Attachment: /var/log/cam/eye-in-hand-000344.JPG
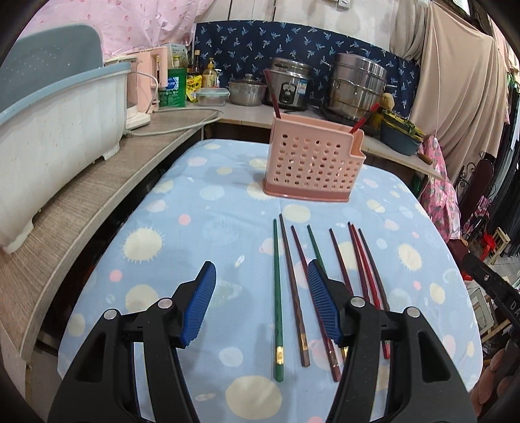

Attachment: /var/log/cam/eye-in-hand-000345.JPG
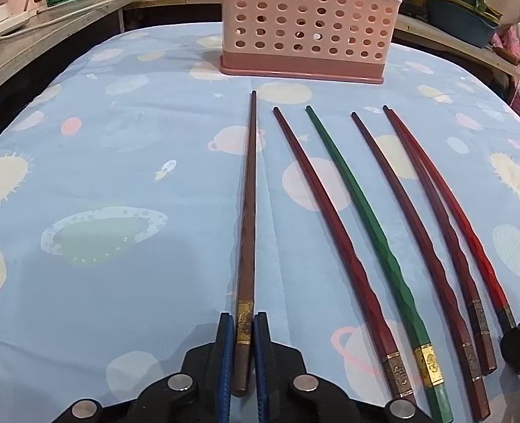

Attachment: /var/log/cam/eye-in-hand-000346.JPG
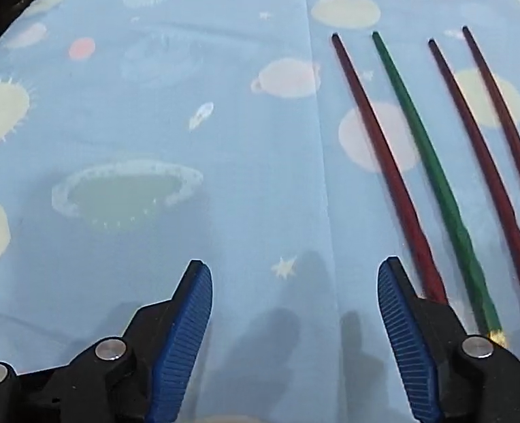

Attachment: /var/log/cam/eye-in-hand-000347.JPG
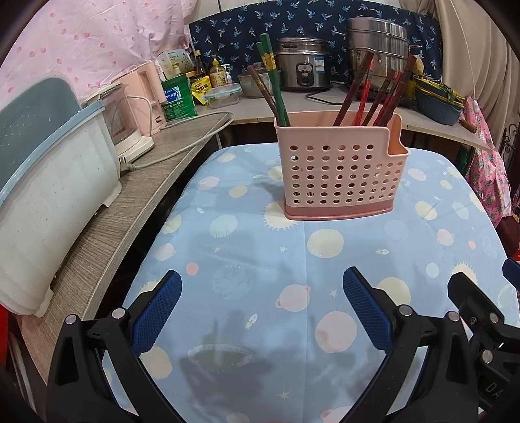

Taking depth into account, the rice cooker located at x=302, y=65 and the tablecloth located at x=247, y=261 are 783 mm apart.
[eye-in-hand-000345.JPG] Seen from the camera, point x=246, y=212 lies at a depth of 168 mm.
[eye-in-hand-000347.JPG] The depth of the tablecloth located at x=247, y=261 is 263 mm.
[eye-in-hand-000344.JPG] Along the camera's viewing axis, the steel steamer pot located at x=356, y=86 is 670 mm out.
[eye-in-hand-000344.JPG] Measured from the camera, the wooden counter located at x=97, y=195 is 223 mm away.
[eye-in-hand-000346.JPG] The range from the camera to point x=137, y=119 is 217 mm.
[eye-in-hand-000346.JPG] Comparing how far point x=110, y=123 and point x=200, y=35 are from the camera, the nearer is point x=110, y=123.
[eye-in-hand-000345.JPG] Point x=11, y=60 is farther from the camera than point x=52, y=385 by 116 mm.
